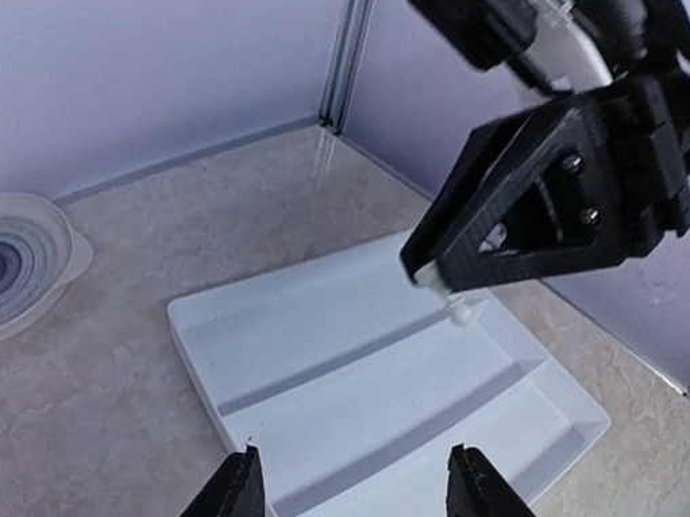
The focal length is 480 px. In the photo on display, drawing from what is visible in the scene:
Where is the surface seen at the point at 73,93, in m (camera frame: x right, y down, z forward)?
(-0.280, -0.166, 0.415)

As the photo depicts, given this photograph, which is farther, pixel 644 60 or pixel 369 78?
pixel 369 78

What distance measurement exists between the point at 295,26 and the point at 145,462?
1.752 feet

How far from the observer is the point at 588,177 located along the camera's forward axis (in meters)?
0.154

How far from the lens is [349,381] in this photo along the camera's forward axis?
37.1cm

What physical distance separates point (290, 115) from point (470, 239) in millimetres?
580

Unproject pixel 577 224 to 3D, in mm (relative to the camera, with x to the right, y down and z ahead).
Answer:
(86, -12, 162)

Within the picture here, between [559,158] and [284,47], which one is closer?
[559,158]

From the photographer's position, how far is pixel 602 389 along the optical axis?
1.346 ft

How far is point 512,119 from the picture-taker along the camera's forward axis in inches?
7.08

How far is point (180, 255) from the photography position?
1.412 ft

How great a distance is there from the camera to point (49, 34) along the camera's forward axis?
35.7 centimetres

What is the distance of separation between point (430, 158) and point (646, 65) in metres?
0.474

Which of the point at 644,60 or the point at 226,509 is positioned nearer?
the point at 226,509

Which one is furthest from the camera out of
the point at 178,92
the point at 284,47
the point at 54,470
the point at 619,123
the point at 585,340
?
the point at 284,47

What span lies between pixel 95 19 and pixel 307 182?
303 millimetres

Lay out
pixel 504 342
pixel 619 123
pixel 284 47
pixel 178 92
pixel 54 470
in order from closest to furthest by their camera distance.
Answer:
1. pixel 619 123
2. pixel 54 470
3. pixel 504 342
4. pixel 178 92
5. pixel 284 47

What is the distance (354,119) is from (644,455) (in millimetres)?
603

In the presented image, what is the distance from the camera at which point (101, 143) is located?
478 millimetres

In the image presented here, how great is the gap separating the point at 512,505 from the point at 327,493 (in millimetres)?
261

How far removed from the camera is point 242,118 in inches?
24.11

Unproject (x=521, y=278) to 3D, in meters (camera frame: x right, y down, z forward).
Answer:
(0.060, 0.007, 0.156)

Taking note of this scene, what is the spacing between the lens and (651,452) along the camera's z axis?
14.13 inches
